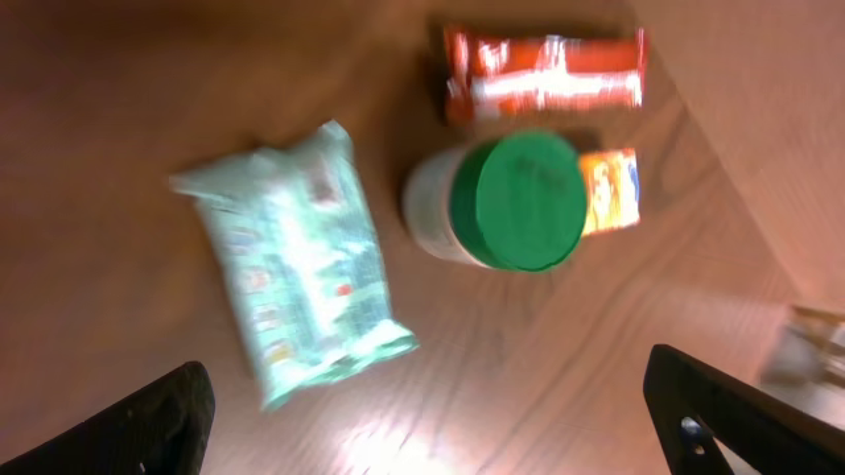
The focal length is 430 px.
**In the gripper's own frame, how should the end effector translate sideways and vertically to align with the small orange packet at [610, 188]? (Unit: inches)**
It's 5.2 in right and 0.8 in down.

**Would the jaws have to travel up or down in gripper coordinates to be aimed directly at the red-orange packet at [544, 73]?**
It's up in the gripper's frame.

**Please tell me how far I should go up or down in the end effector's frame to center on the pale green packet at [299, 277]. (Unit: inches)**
Move 1.8 in down.

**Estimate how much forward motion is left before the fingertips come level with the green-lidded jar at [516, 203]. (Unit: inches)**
About 4.5 in along the axis.

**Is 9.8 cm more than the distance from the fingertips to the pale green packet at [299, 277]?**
No.

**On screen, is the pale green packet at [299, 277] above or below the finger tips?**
In the image, the pale green packet at [299, 277] is above the finger tips.

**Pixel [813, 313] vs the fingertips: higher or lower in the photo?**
Pixel [813, 313] is higher in the photo.

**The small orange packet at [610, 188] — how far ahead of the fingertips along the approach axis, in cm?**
Close to 21.2 cm.

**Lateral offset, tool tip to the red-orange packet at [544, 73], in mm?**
That's 80 mm right.

